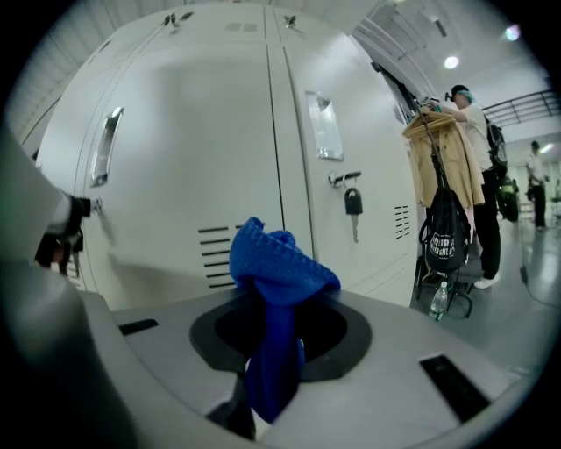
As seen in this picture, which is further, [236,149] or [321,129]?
[321,129]

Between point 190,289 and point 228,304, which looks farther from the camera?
point 190,289

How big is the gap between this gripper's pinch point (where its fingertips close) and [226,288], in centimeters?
5.4

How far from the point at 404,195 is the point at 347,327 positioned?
284 millimetres

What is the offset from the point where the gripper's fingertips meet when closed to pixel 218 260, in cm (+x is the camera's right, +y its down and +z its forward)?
(-5.5, -1.5, 1.3)

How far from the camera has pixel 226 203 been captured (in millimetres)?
121

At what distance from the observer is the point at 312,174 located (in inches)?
5.55

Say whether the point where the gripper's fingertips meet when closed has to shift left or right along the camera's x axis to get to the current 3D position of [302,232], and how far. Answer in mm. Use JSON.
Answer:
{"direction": "right", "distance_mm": 30}

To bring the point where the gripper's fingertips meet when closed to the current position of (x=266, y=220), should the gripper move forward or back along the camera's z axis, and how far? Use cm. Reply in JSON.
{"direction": "forward", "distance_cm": 2.6}

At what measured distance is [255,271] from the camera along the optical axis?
79mm

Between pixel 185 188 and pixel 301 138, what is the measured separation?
0.454 ft

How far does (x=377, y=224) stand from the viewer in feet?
0.568

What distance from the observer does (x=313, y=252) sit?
0.147 metres

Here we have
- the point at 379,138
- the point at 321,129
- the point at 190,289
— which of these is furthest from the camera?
the point at 379,138

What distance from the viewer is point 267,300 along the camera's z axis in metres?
0.079

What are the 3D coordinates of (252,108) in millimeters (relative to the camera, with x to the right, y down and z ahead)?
(-35, -132, 125)

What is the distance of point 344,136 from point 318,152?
0.192 feet

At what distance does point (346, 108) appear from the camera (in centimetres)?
16.3

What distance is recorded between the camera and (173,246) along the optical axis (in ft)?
0.349

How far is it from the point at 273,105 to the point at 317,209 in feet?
0.456

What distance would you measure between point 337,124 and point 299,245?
172mm

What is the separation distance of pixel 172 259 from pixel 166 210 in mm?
48

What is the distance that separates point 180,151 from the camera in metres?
0.106

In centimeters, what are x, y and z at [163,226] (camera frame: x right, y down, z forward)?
(-11.6, 0.5, 10.3)

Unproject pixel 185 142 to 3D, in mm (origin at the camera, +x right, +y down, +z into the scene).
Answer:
(-100, -82, 107)

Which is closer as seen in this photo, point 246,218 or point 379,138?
point 246,218

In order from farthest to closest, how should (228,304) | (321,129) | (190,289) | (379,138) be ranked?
1. (379,138)
2. (321,129)
3. (190,289)
4. (228,304)
